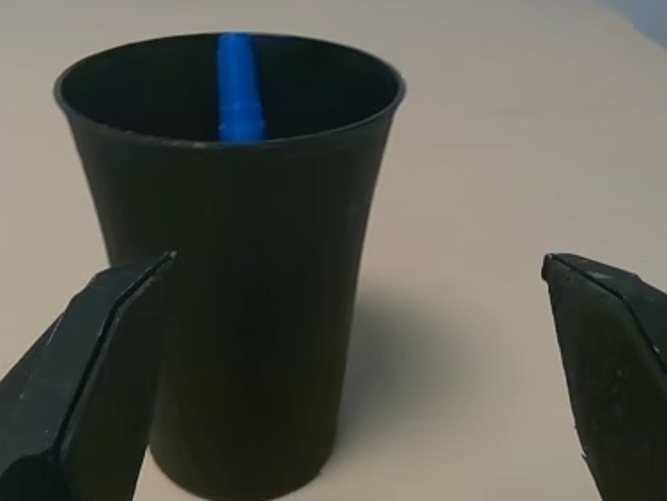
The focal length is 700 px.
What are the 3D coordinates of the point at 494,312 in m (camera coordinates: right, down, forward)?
(0.064, 0.024, 0.283)

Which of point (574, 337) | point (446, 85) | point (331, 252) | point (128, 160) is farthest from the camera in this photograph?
point (446, 85)

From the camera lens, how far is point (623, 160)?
1.382 ft

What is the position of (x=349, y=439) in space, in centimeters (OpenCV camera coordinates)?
(0.5, 5.9, 22.2)

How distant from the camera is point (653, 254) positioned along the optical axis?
12.93 inches

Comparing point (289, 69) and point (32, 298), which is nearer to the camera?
point (289, 69)

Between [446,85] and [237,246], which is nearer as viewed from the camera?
[237,246]

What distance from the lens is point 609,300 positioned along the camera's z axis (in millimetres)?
106

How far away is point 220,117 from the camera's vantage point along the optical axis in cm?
20.5

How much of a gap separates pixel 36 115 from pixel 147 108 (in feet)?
0.969

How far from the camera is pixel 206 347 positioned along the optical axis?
0.168 meters

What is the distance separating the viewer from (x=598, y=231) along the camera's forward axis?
344 millimetres

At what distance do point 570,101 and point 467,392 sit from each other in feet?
1.089

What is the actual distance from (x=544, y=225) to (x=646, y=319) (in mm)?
255

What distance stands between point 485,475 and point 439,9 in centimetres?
64.2

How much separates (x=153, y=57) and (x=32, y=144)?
0.250 meters

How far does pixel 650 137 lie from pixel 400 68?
0.653 ft

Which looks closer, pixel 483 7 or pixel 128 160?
pixel 128 160

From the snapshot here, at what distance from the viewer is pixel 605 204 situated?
369mm

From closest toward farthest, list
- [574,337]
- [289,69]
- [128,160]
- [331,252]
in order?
1. [574,337]
2. [128,160]
3. [331,252]
4. [289,69]

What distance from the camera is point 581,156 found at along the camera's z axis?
42.2 cm

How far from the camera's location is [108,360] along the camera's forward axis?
94 millimetres

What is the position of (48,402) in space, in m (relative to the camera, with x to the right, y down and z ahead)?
(-0.035, 0.019, 0.084)
